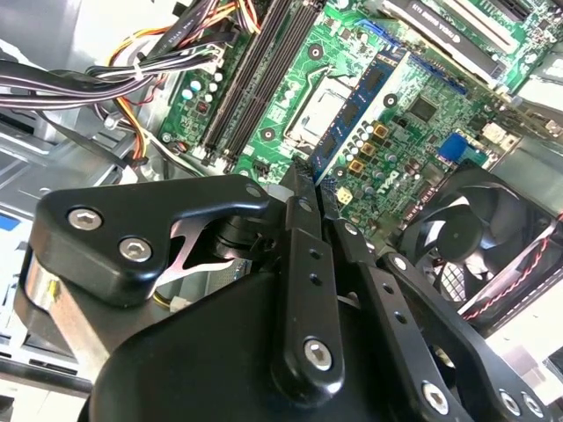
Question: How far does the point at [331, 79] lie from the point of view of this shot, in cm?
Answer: Maybe 27 cm.

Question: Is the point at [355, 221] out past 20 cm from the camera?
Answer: yes

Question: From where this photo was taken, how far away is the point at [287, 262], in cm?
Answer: Its depth is about 9 cm.

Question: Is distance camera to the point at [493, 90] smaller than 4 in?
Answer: no

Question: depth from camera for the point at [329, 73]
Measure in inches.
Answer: Roughly 11 in from the viewpoint.

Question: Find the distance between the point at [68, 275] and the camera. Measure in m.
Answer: Roughly 0.07 m.

